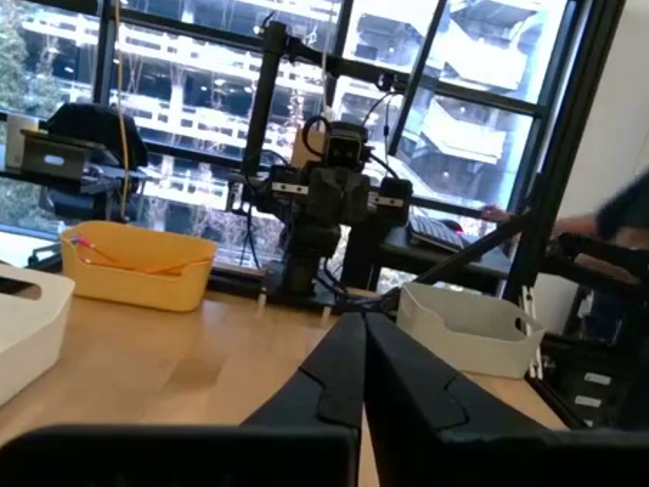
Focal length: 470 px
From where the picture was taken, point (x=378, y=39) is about 123 inches away.
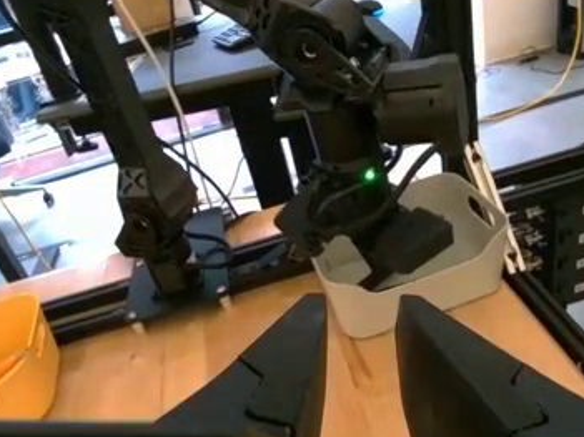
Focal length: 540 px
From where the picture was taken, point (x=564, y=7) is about 125 inches away.
